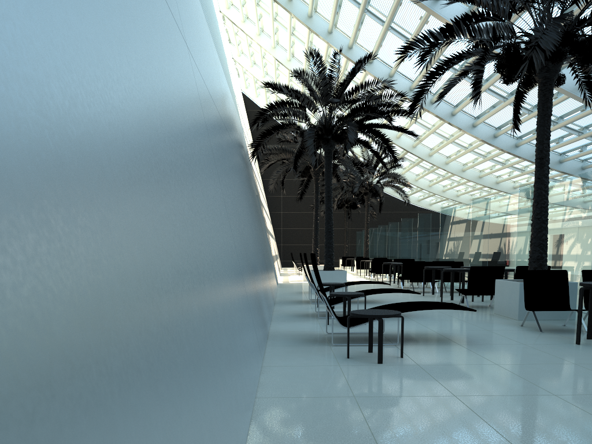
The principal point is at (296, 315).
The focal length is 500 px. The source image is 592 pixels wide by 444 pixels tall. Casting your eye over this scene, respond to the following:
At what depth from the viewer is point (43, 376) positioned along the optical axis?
943mm

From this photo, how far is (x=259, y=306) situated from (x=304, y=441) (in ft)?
12.3

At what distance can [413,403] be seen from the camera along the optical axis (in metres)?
3.90

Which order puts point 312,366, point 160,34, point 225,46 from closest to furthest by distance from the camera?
point 160,34 → point 312,366 → point 225,46

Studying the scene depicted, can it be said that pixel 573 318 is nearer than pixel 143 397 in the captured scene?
No

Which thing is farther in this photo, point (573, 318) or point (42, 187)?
point (573, 318)

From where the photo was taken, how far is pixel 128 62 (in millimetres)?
2237

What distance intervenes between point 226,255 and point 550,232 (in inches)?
353

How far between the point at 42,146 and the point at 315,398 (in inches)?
124

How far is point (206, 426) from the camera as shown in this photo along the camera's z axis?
7.07 feet

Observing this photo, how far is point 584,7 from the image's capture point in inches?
305

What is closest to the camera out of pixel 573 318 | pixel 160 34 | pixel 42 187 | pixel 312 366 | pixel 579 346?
pixel 42 187

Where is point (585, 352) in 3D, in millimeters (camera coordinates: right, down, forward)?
(3353, 430, 5829)

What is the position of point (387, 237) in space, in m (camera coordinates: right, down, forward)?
(5.07, -4.34, 28.06)

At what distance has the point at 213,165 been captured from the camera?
4.87 m

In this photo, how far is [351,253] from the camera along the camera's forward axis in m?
39.2

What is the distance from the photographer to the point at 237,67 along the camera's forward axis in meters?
34.0

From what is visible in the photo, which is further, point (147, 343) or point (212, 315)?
point (212, 315)

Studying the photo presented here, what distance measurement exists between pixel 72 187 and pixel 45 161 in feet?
0.41

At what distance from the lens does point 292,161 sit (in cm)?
1811

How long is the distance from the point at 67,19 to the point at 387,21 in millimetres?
17241

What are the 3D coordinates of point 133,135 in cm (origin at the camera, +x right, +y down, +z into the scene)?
(-66, -73, 204)

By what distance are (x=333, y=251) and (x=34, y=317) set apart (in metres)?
13.9
